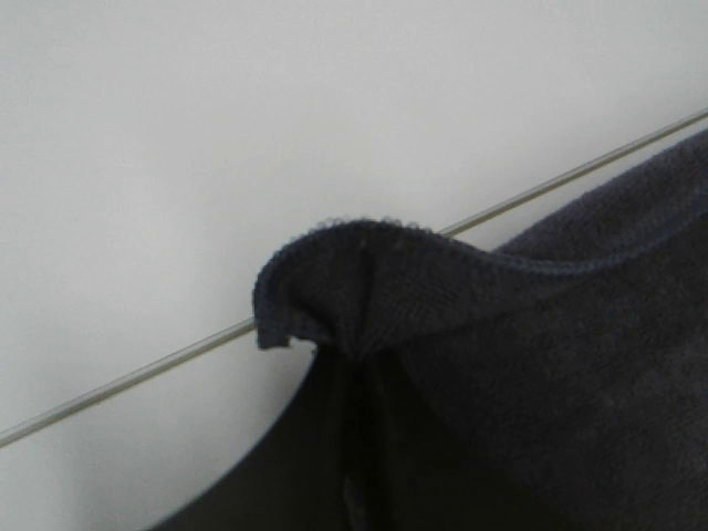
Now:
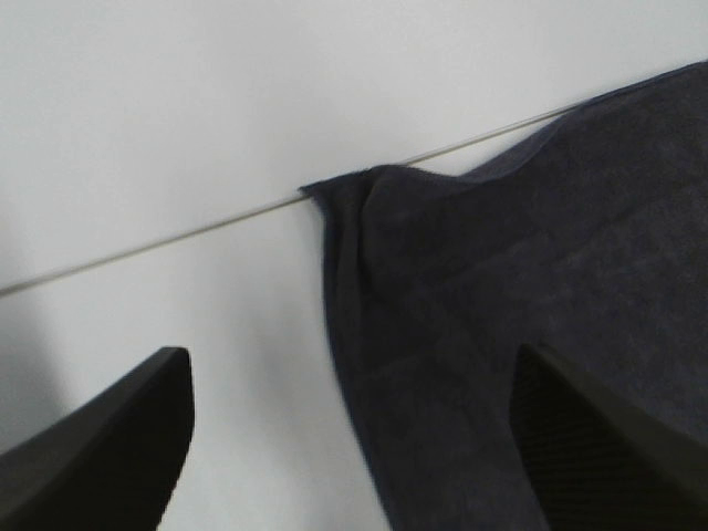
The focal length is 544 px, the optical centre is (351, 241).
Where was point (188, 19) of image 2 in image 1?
[82, 99]
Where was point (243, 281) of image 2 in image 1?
[144, 487]
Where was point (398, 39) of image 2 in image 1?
[373, 87]
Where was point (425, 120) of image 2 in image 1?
[426, 184]
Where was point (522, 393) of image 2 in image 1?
on the gripper
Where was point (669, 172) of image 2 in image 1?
out of view
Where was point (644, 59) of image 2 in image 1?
out of view
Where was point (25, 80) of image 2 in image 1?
out of view
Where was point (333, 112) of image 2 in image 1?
[288, 190]
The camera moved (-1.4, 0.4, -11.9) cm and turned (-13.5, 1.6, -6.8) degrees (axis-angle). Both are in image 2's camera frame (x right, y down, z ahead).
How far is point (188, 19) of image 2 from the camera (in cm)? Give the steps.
Match in image 1: (82, 99)
Lens distortion: small
Corrected for the turn = (82, 99) rotated by (13.5, -1.6, 6.8) degrees = (62, -90)
Parallax in x = 62 − 188 = -126 px
Pixels from centre = 62 − 351 = -289 px
Depth = (focal length × move right − pixels from centre × move ahead) / parallax = (544 × (-1.4) − (-289) × (-11.9)) / (-126) = (-761.6 − 3439.1) / (-126) = -4200.7 / (-126) = 33.3 cm
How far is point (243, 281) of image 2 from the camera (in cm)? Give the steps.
Match in image 1: (144, 487)
Lens distortion: small
Corrected for the turn = (144, 487) rotated by (13.5, -1.6, 6.8) degrees = (122, 322)
Parallax in x = 122 − 243 = -121 px
Pixels from centre = 122 − 351 = -229 px
Depth = (focal length × move right − pixels from centre × move ahead) / parallax = (544 × (-1.4) − (-229) × (-11.9)) / (-121) = (-761.6 − 2725.1) / (-121) = -3486.7 / (-121) = 28.8 cm
